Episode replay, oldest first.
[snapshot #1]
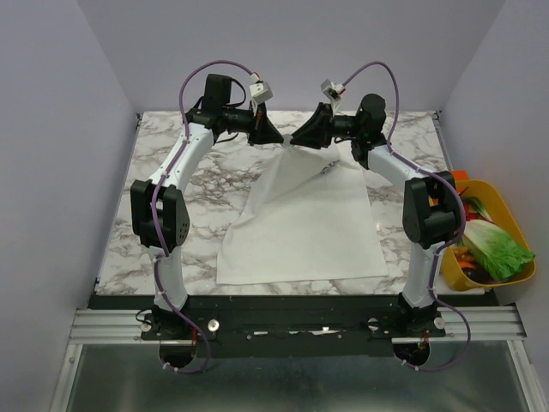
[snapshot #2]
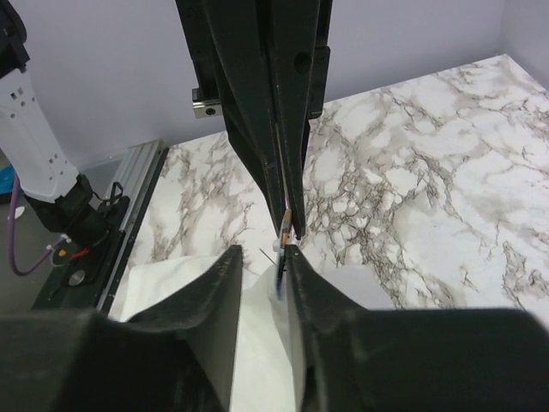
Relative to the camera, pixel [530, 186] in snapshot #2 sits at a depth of forty-two centimetres.
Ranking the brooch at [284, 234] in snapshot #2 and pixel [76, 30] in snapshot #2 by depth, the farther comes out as pixel [76, 30] in snapshot #2.
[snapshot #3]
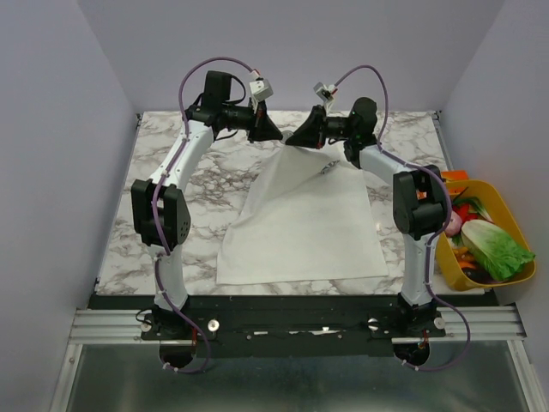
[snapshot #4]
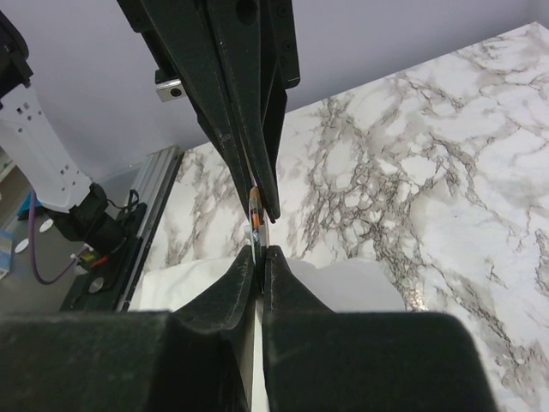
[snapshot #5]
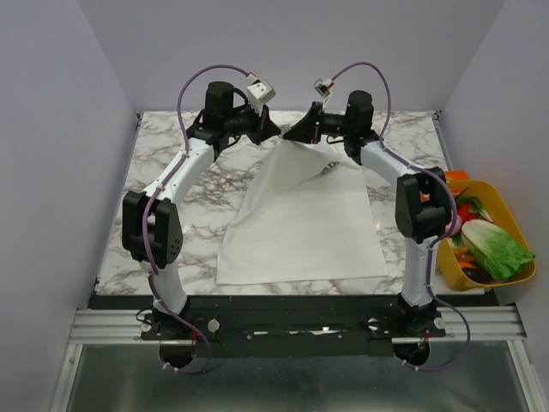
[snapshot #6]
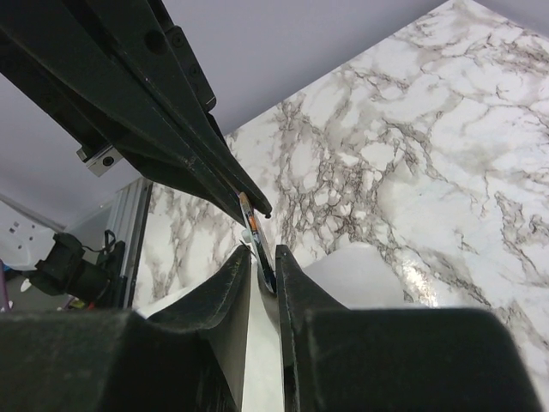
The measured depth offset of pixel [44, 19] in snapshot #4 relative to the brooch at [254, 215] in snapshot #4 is forty-eight centimetres.
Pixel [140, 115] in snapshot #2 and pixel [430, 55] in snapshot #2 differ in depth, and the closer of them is pixel [430, 55] in snapshot #2.
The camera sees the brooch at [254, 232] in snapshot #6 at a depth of fourteen centimetres.
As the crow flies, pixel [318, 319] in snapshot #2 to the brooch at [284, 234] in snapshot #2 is ten centimetres.
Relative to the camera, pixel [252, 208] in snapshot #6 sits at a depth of fourteen centimetres.
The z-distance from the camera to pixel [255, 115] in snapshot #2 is fifteen centimetres.
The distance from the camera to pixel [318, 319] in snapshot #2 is seven centimetres.
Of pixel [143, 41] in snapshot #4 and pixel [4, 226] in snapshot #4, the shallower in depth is pixel [143, 41] in snapshot #4.
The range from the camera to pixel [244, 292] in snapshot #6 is eleven centimetres.
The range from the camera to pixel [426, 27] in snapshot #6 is fifty-seven centimetres.
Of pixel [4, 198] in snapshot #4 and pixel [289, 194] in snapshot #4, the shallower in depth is pixel [289, 194] in snapshot #4.
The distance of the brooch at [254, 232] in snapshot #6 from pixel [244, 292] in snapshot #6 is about three centimetres.
